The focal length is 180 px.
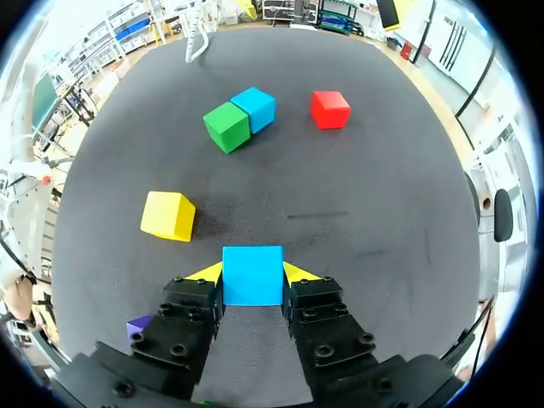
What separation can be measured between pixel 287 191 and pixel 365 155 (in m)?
0.096

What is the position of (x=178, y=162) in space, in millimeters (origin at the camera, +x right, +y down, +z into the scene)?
(-90, -40, 157)

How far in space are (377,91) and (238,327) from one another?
34.8 cm

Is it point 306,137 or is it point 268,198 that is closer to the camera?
point 268,198

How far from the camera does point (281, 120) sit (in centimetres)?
17.7

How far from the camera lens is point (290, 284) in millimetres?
75

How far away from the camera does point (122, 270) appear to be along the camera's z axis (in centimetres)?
11.8

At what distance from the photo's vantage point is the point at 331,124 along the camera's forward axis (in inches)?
6.69

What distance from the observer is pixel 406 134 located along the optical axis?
7.26 inches

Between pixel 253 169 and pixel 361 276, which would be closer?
pixel 361 276

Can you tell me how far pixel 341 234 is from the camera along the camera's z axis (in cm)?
14.0

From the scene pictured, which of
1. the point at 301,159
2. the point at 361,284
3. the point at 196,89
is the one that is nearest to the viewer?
the point at 361,284

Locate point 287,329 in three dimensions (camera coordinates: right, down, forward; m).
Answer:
(0.013, 0.095, 0.113)

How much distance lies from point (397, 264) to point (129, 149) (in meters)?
0.315

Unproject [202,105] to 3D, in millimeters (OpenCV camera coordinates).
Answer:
(-83, -120, 184)

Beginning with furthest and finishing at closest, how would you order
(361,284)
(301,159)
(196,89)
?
(196,89)
(301,159)
(361,284)

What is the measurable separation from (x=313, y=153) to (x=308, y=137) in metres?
0.020

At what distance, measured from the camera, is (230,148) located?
15.7cm

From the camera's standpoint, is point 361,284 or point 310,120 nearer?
point 361,284

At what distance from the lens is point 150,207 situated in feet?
0.358

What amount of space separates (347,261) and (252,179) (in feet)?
0.341

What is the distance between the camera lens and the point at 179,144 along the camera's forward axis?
0.538 feet

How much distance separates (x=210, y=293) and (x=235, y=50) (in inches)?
14.47
